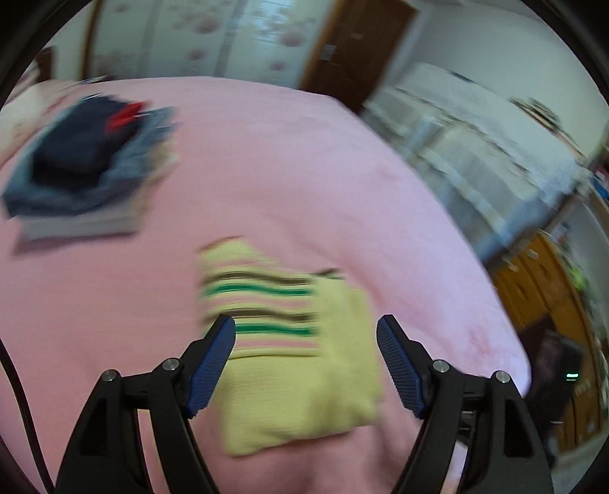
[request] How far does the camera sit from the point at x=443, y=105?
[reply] 1083 mm
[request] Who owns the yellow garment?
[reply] The photo can't tell me who owns it.
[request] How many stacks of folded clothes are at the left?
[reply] Just one
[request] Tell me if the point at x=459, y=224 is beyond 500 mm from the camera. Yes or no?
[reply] yes
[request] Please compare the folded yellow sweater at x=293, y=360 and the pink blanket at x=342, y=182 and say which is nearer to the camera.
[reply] the folded yellow sweater
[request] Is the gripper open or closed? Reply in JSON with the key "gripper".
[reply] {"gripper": "open"}
